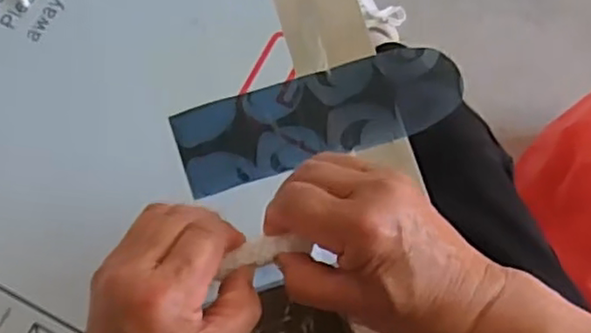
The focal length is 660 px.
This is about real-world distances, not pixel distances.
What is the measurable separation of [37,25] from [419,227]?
302 millimetres

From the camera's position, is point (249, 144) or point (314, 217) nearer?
point (314, 217)

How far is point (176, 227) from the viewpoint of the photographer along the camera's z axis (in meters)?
0.317

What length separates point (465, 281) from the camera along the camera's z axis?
0.994 ft

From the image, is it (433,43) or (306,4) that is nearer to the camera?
(306,4)

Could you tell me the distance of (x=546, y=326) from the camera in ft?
0.960

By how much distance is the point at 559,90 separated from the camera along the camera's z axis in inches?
36.22

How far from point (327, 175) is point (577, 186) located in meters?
0.479

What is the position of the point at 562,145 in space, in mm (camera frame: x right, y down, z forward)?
(301, -23, 737)

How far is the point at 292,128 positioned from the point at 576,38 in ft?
2.330

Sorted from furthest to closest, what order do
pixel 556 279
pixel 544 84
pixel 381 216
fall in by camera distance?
pixel 544 84, pixel 556 279, pixel 381 216

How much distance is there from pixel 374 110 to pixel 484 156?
118mm

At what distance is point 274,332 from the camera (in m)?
0.827

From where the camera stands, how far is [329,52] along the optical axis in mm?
449

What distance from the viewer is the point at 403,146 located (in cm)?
43.4

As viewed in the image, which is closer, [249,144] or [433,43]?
[249,144]

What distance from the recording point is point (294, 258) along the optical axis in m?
0.335

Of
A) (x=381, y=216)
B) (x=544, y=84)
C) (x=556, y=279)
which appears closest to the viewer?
(x=381, y=216)

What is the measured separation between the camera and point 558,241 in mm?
721

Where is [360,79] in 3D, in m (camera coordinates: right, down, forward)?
(0.045, -0.059, 0.446)

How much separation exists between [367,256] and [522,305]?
76 millimetres

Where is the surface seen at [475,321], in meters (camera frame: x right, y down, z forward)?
(0.082, 0.070, 0.297)

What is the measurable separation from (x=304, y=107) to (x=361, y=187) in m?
0.144
